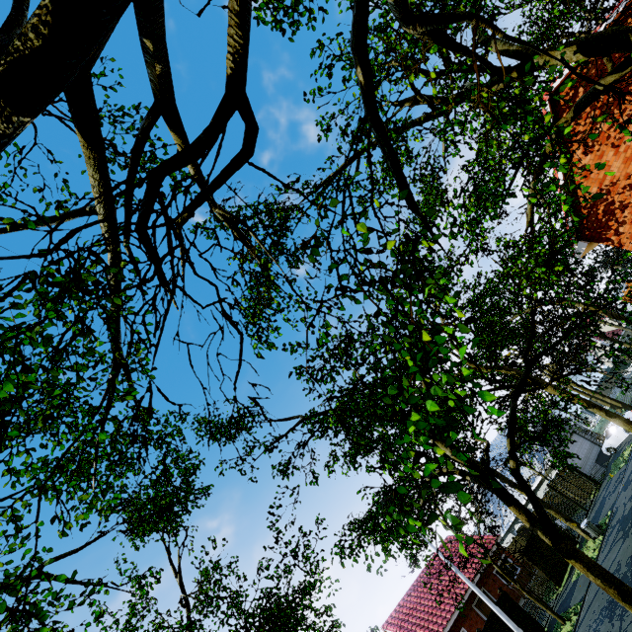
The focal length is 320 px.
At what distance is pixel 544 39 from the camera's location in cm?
2180

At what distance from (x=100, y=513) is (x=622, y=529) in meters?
24.3

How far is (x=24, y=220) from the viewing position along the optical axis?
4.32 meters

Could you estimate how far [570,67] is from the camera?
443 centimetres

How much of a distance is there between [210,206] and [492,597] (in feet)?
111

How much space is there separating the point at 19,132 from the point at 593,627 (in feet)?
75.8

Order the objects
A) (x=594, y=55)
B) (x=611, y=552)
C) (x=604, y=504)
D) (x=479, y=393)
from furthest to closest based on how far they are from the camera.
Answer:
(x=604, y=504), (x=611, y=552), (x=594, y=55), (x=479, y=393)

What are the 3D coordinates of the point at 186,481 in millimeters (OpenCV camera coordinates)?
(-5480, 6981, 13336)

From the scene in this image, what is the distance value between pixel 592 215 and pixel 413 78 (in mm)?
10961

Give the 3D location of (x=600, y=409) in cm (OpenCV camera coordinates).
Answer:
(1495, 490, 1658)

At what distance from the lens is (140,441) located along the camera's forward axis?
9.52m

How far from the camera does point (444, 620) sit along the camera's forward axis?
2227cm

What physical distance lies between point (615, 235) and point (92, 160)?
1692cm

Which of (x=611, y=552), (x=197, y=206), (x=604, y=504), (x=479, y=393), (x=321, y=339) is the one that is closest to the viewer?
(x=479, y=393)

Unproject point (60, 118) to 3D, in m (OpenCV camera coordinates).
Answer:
(-5.07, -3.91, 6.27)

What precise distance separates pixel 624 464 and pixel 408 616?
20.3m

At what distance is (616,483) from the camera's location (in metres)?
22.7

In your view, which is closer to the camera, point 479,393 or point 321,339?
point 479,393

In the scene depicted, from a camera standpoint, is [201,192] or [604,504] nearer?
[201,192]

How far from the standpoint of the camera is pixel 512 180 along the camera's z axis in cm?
827

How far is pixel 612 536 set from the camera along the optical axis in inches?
692

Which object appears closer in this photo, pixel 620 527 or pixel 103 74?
pixel 103 74

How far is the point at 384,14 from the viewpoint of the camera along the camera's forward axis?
22.3 ft
